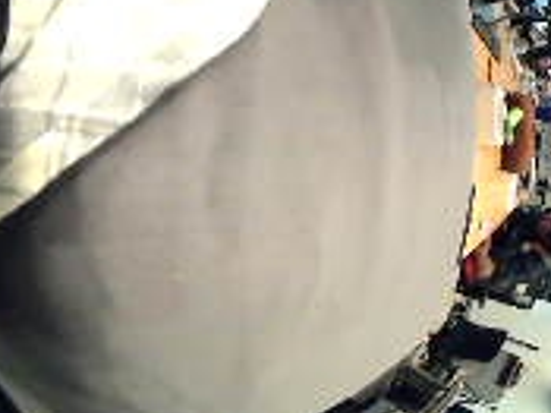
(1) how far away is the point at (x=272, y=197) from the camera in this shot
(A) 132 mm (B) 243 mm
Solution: A
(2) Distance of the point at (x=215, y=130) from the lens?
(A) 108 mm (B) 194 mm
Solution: A
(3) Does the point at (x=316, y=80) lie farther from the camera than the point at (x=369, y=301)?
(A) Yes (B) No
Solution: B
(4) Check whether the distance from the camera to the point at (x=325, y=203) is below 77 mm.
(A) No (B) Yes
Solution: A
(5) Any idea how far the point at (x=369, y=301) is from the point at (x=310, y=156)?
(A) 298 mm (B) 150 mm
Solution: B
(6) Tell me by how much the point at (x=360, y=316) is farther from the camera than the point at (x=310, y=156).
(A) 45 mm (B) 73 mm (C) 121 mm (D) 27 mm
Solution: B
